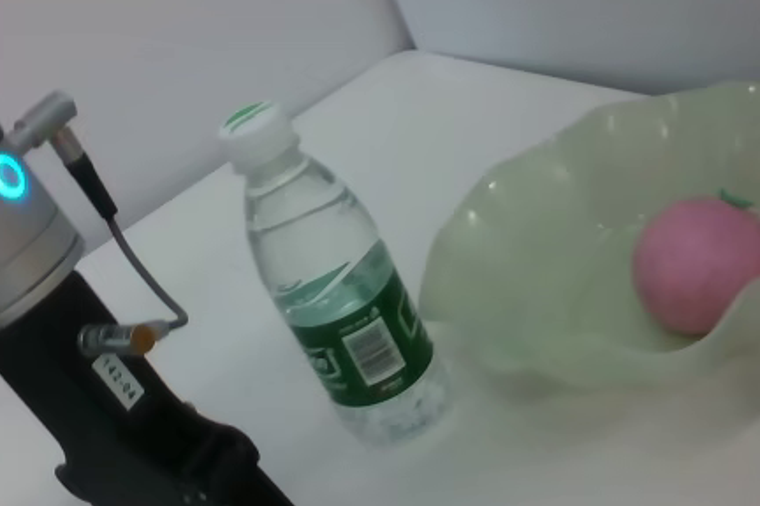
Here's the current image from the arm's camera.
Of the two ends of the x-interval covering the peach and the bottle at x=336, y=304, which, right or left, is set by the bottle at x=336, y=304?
left
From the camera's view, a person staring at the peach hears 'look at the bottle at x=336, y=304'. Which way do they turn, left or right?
left
